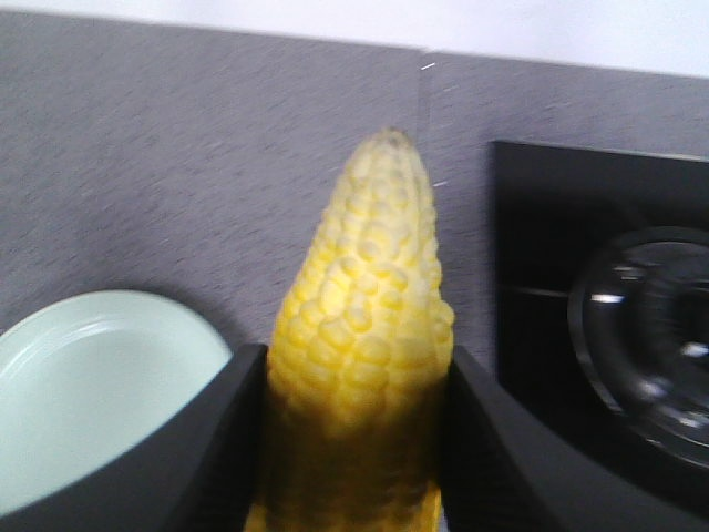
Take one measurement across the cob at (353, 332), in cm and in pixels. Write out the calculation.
True size ≈ 3.5 cm
Endpoints: (275, 326), (452, 340)
Apparent size = sqrt((452 - 275)^2 + (340 - 326)^2) = 178 px
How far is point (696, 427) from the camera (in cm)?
37.5
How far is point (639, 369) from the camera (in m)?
0.384
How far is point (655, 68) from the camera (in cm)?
53.6
